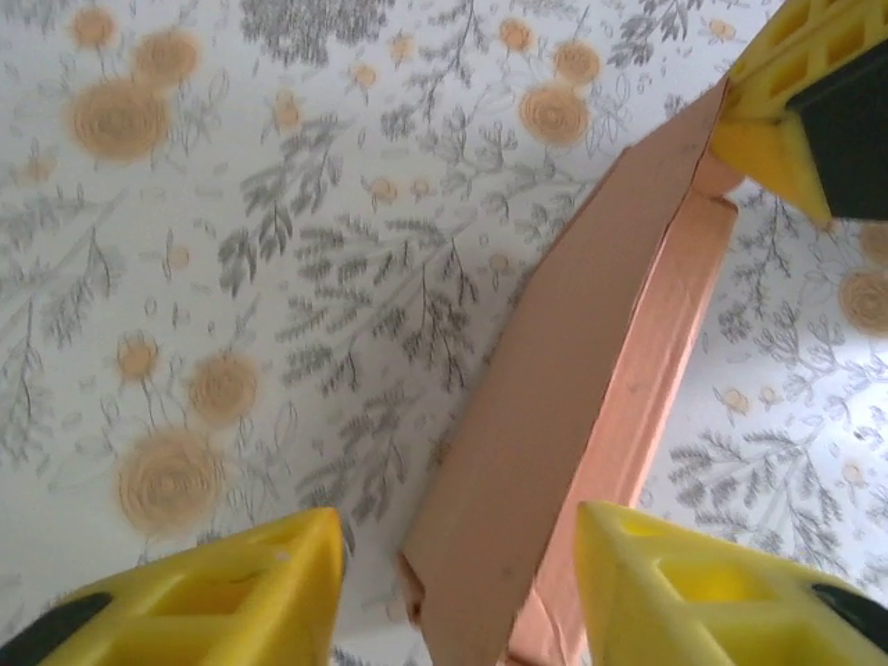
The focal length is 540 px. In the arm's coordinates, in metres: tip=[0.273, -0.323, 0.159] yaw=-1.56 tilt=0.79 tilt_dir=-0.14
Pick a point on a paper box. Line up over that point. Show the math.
Paper box: pixel (559, 429)
Spot straight below the gripper: (408, 525)
Offset right in the picture ≈ 0.027 m
Offset up in the picture ≈ 0.021 m
Picture right, in the arm's axes = (cos(yaw), sin(yaw)) = (cos(-1.56), sin(-1.56)) = (0.011, -1.000)
Picture up, in the arm's axes = (-sin(yaw), cos(yaw)) = (1.000, 0.011)
Move = offset right × picture right + offset up × picture up = 0.027 × (0.011, -1.000) + 0.021 × (1.000, 0.011) = (0.021, -0.027) m
Goal = tip + move = (0.273, -0.323) + (0.021, -0.027) = (0.294, -0.350) m
Length of the move = √(0.021² + (-0.027)²) = 0.034 m
Lined up to begin with (within 0.02 m)? 0.034 ≥ 0.02, so no
